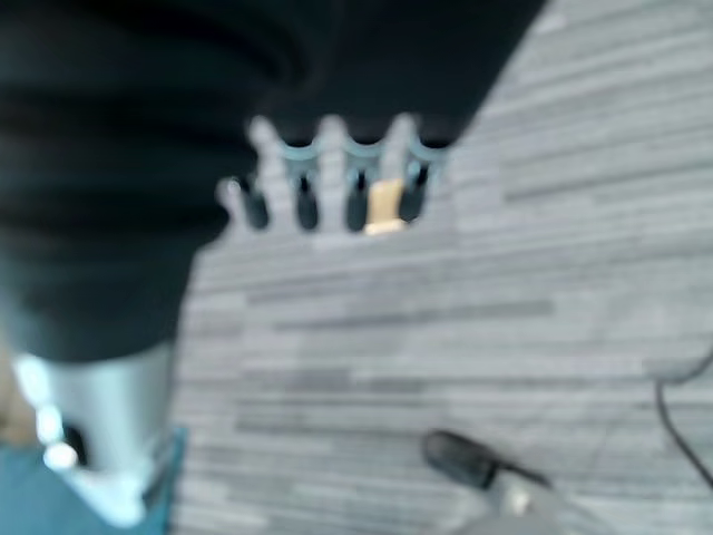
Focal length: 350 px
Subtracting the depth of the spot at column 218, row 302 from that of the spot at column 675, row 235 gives -0.252 m.
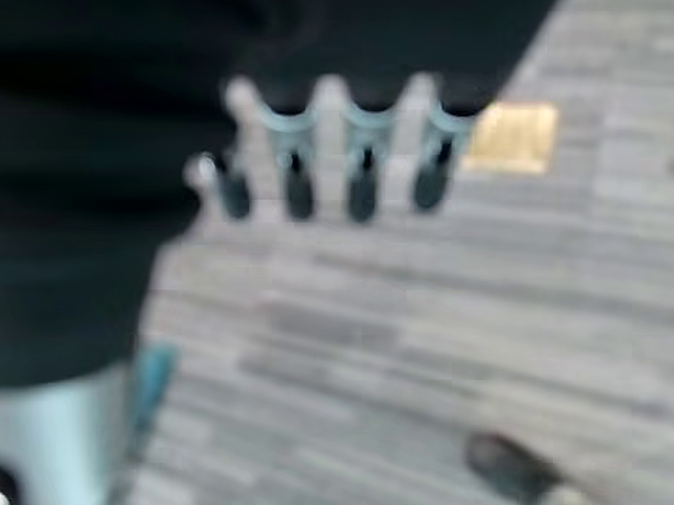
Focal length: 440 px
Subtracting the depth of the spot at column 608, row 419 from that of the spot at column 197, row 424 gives 0.151 m.
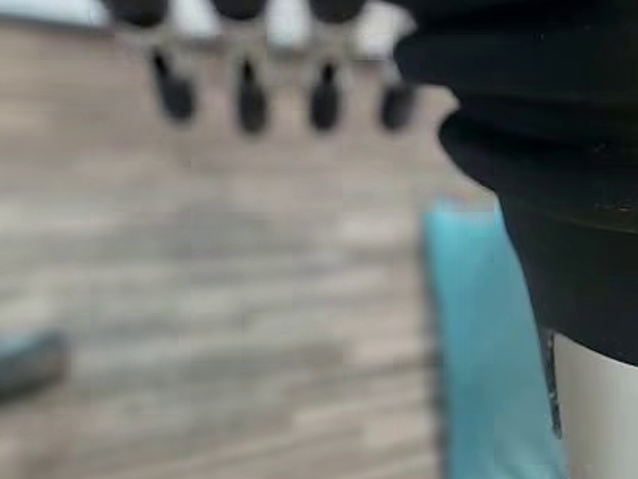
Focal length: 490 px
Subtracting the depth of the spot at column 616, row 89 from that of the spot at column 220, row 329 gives 0.515 m.
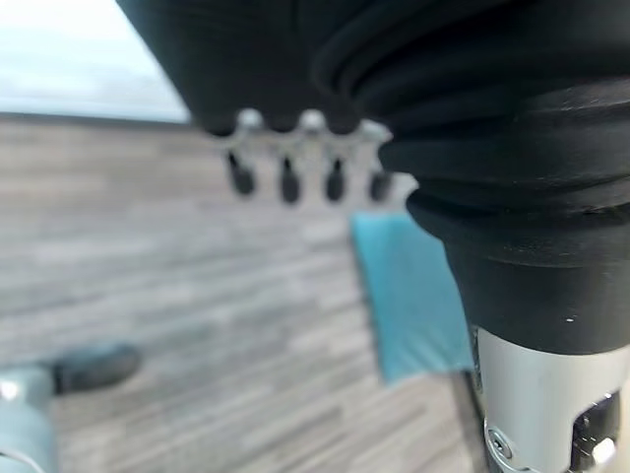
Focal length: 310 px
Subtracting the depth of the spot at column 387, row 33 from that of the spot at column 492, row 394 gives 0.035 m.
